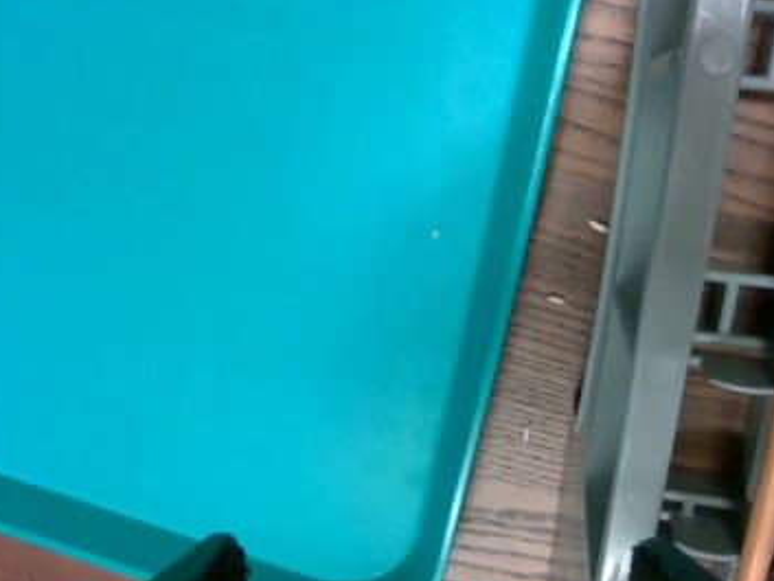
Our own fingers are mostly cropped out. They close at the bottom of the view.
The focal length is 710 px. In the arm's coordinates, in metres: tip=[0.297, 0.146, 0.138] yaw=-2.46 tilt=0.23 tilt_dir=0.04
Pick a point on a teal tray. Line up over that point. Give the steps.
Teal tray: pixel (145, 150)
Where the gripper would land: (517, 306)
Offset right in the picture ≈ -0.130 m
Offset up in the picture ≈ 0.045 m
Picture right, in the arm's axes = (cos(yaw), sin(yaw)) = (cos(-2.46), sin(-2.46)) = (-0.777, -0.630)
Picture up, in the arm's axes = (-sin(yaw), cos(yaw)) = (0.630, -0.777)
Move = offset right × picture right + offset up × picture up = -0.130 × (-0.777, -0.630) + 0.045 × (0.630, -0.777) = (0.129, 0.047) m
Target = tip + move = (0.297, 0.146) + (0.129, 0.047) = (0.426, 0.193) m
Length of the move = √(0.129² + 0.047²) = 0.137 m
Lined up to begin with (within 0.02 m)? 0.137 ≥ 0.02, so no
